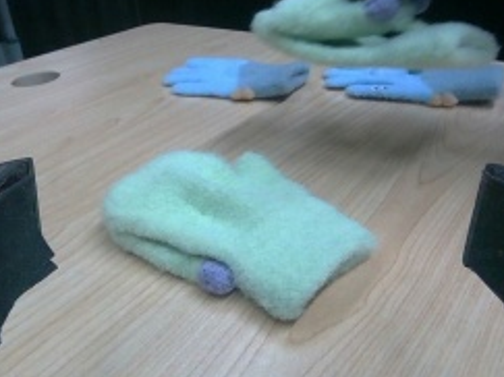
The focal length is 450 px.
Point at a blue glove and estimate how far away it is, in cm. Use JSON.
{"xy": [239, 79], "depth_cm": 38.4}
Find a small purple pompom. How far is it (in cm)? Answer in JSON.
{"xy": [216, 274], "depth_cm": 17.6}
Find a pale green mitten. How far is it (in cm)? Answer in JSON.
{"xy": [210, 216], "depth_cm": 20.1}
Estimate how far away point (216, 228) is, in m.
0.192
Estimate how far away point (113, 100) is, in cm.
39.4
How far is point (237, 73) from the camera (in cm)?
39.6
